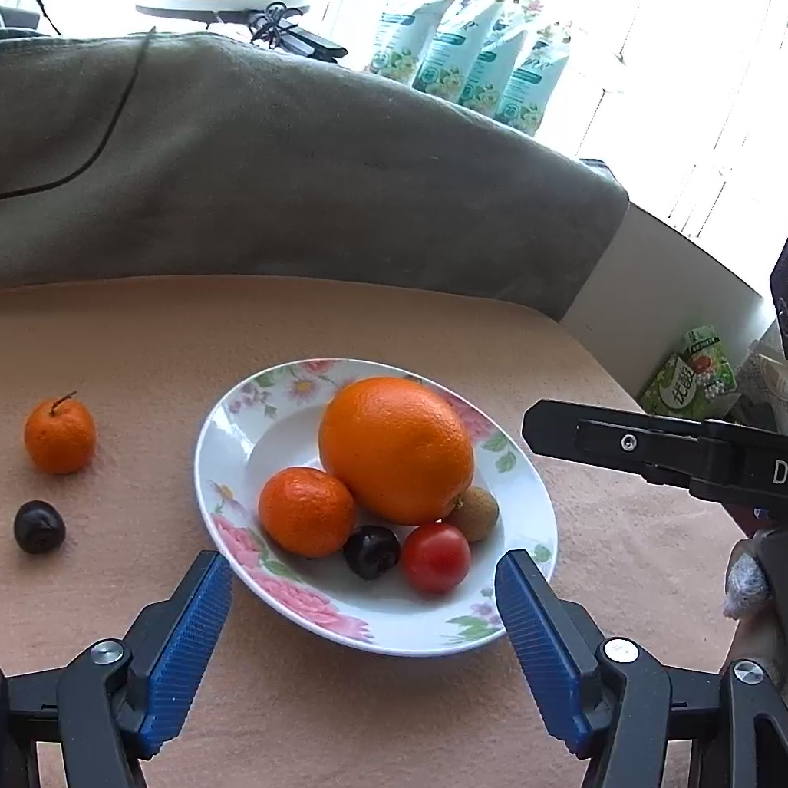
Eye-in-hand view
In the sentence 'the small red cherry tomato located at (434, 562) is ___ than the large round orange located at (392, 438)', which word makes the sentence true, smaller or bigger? smaller
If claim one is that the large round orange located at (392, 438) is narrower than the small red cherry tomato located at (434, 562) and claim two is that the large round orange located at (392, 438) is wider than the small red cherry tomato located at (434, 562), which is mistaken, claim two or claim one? claim one
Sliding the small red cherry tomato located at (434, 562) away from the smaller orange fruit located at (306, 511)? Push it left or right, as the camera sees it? right
